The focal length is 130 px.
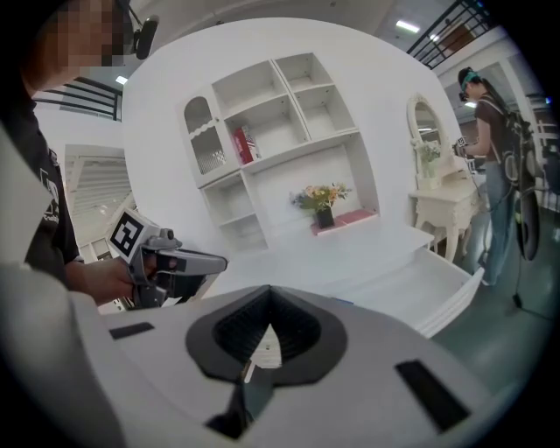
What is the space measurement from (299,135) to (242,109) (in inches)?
14.51

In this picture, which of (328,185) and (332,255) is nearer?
(332,255)

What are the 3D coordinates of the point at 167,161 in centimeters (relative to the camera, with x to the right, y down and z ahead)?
(-99.3, -58.1, 95.5)

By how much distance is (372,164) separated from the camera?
60.5 cm

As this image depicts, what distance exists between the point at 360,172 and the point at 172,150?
4.999 feet

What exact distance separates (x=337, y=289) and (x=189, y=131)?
1155mm

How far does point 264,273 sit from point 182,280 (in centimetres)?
43.5

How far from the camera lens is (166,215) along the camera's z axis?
108.4cm

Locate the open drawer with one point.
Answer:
(443, 283)

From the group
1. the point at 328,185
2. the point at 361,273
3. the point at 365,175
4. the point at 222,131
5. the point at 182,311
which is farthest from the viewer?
the point at 328,185

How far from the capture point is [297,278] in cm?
47.7

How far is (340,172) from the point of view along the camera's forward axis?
0.856m

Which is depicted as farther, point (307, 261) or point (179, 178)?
point (179, 178)

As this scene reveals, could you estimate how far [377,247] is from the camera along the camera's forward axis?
1.493 ft

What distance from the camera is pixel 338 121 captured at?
686 millimetres

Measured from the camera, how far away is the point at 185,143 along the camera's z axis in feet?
2.145

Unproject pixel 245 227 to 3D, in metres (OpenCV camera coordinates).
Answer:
(-0.235, 0.022, 1.030)

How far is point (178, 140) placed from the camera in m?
0.900
